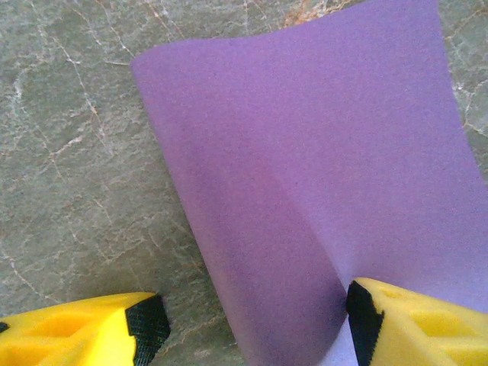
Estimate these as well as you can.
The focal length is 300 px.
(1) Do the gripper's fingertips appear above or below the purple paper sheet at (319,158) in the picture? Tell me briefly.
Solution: The gripper's fingertips appear below the purple paper sheet at (319,158) in the picture.
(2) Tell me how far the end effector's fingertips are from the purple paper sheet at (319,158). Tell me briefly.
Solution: The purple paper sheet at (319,158) is located 1.9 inches from the end effector's fingertips.
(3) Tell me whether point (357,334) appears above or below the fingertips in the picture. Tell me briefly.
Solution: Point (357,334) appears below the fingertips in the picture.
